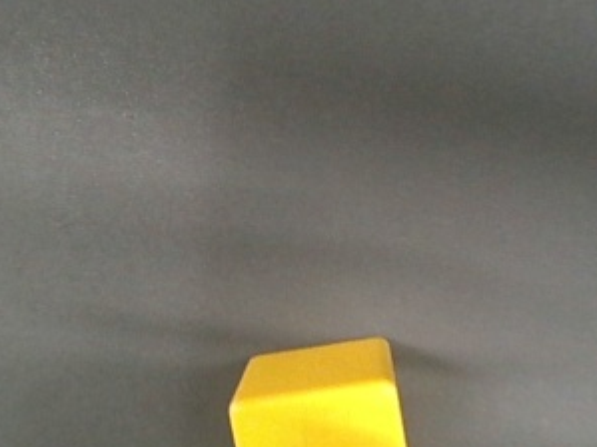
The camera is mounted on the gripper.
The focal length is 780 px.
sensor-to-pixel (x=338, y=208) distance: 10.5in.
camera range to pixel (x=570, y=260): 10.4in.
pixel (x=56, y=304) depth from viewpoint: 10.9in.
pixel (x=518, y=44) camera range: 10.1in.
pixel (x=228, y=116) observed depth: 10.4in.
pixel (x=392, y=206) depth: 10.5in.
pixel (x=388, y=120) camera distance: 10.3in.
